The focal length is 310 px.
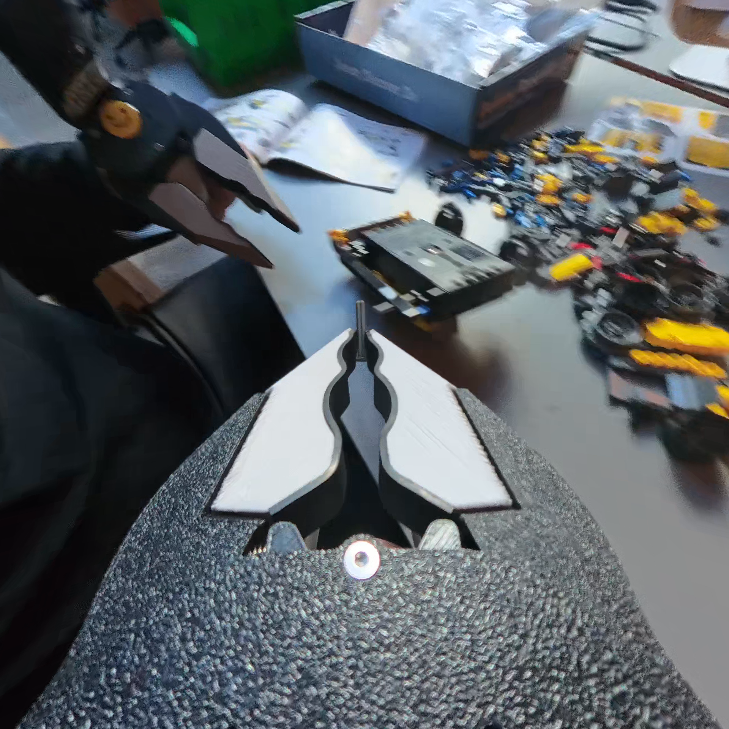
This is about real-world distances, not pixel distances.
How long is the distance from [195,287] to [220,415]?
0.646ft

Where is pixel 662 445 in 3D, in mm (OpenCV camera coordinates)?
(196, 53, 201)

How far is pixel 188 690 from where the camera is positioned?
1.52 inches

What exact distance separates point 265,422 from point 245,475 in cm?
1.7

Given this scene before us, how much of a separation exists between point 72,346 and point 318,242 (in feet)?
0.76

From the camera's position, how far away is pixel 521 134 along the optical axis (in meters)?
0.38

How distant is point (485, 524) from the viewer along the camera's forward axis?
0.06 metres

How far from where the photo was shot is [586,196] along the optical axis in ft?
1.01

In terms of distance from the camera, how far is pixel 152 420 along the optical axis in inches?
10.32

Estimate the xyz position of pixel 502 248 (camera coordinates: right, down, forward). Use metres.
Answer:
(0.103, -0.086, 0.228)

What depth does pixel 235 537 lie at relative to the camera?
5.8cm

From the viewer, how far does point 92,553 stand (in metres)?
0.20

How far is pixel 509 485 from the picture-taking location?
0.07 metres

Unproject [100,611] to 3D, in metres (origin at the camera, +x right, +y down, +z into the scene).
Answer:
(-0.042, 0.039, 0.049)

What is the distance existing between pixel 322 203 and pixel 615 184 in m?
0.30

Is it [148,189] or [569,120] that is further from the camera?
[569,120]

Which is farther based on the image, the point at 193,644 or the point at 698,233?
the point at 698,233

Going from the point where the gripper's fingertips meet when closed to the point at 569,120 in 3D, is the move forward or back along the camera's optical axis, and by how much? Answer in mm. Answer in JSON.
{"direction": "forward", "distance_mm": 228}

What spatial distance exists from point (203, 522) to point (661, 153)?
522 mm

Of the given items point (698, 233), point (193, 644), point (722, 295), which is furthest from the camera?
point (698, 233)

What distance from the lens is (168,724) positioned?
3.6cm

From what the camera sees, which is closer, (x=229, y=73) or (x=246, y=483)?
(x=246, y=483)

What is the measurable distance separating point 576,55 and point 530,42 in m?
0.07

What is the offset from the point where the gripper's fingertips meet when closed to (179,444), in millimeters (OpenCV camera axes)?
(-164, 85, 119)

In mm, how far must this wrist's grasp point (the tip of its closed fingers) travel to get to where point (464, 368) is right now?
119

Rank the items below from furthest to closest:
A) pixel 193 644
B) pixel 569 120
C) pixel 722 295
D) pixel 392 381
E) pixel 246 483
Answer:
pixel 569 120
pixel 722 295
pixel 392 381
pixel 246 483
pixel 193 644

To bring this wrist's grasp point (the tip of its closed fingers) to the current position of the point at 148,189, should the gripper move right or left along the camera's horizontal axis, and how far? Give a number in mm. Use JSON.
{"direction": "left", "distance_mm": 168}
